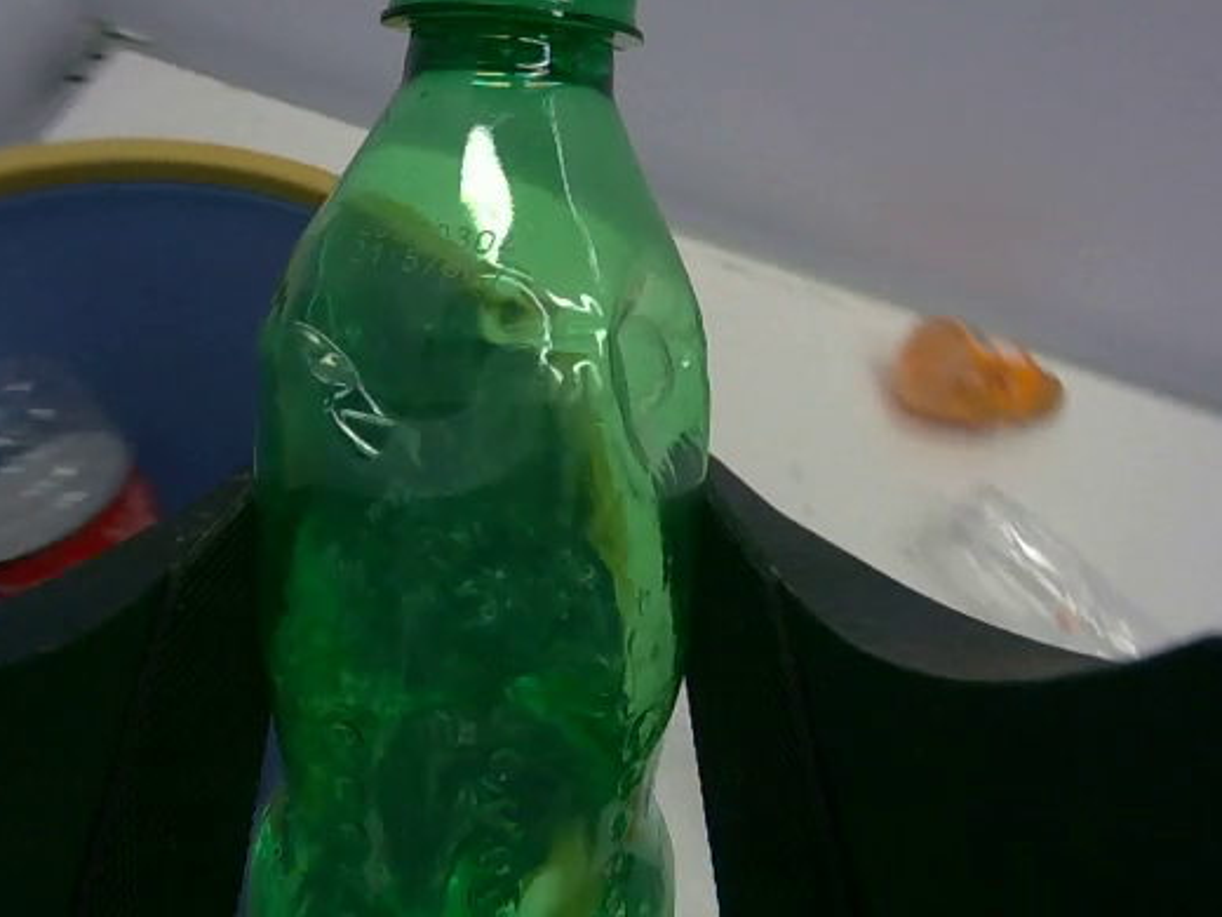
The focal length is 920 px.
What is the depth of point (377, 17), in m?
0.658
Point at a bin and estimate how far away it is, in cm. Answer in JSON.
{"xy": [48, 172], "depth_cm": 27.3}
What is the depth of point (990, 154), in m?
0.635
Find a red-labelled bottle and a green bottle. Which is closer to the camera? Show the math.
Red-labelled bottle: pixel (24, 480), depth ≈ 29.5 cm
Green bottle: pixel (480, 497), depth ≈ 9.7 cm
Compare the depths: 9.7 < 29.5
Closer: green bottle
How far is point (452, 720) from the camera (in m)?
0.100
